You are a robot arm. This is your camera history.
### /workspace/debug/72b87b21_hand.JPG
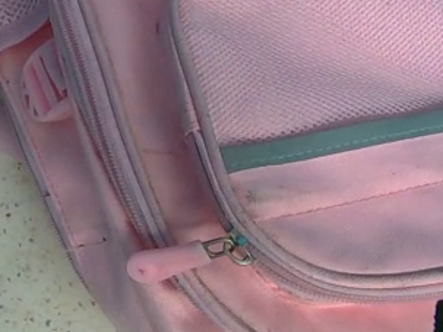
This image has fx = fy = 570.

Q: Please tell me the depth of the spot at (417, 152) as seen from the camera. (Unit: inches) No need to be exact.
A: 9in.
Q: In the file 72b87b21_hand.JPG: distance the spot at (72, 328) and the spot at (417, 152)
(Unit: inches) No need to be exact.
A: 7in.
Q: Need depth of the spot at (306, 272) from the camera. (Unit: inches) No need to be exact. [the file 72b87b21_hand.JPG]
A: 8in.
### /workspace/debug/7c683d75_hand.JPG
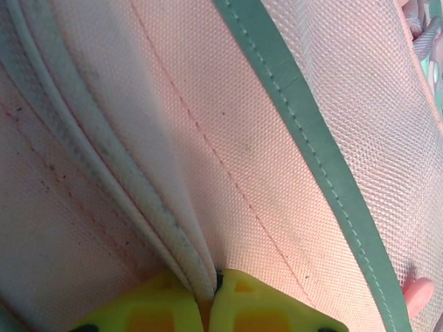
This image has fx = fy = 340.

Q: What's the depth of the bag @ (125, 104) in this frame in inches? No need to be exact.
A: 3in.
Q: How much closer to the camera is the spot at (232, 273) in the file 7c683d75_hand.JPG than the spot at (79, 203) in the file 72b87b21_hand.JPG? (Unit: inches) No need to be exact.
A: 6in.
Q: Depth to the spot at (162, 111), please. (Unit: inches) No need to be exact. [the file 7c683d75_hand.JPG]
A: 3in.
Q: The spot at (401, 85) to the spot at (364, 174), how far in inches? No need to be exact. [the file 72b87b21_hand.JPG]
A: 2in.
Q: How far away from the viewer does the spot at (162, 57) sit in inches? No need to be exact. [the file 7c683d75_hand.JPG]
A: 3in.
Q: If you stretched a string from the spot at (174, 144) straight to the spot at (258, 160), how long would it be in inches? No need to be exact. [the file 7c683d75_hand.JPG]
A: 1in.
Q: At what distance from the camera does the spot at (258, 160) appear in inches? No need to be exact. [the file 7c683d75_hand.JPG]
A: 4in.
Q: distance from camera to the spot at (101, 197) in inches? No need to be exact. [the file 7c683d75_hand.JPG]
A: 3in.
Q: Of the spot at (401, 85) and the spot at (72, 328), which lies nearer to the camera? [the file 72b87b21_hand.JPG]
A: The spot at (401, 85).
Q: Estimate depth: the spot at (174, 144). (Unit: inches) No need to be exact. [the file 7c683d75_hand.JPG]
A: 3in.
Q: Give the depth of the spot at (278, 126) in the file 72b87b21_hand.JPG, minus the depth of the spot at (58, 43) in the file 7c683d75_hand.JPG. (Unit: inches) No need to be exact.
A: 6in.
